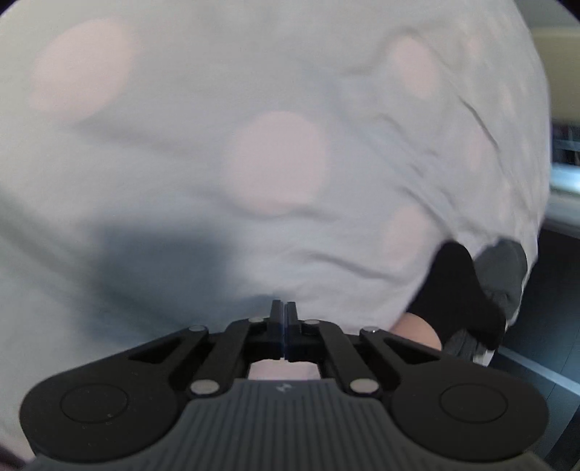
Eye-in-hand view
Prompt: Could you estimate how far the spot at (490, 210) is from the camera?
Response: 343 mm

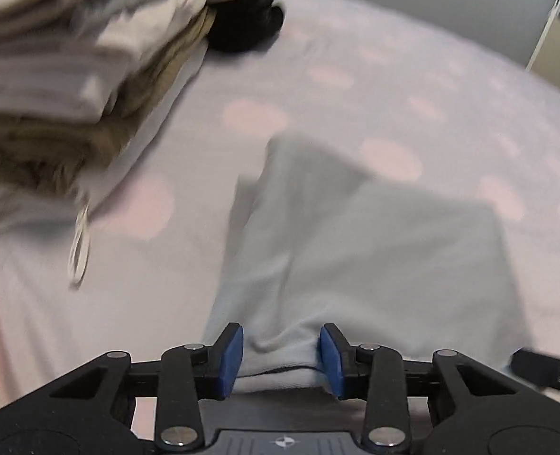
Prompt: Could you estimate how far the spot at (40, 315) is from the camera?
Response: 186 mm

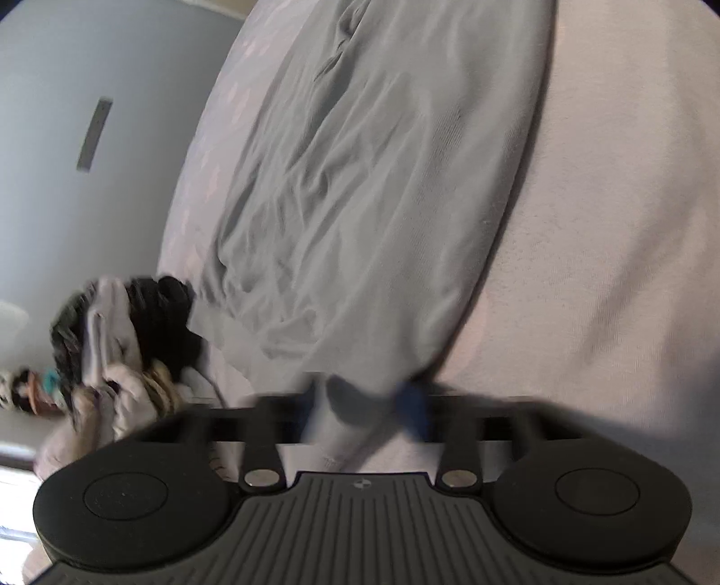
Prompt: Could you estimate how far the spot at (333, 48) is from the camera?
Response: 247 mm

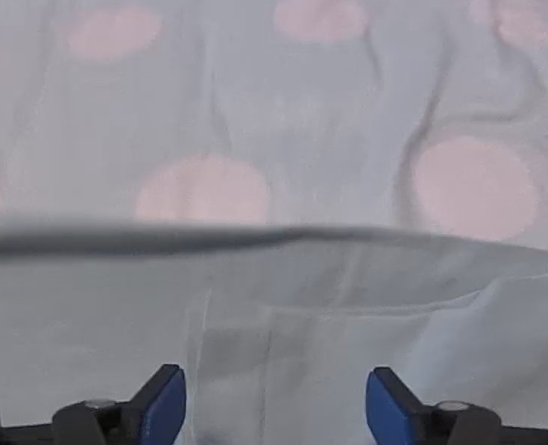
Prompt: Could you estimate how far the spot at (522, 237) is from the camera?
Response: 269 mm

